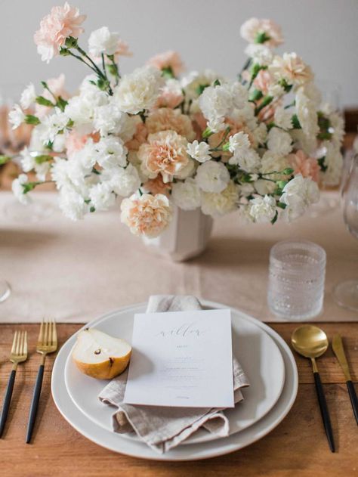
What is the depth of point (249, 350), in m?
0.805
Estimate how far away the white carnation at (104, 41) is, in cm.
93.6
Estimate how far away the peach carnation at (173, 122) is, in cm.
99.7
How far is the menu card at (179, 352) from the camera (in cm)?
83.9
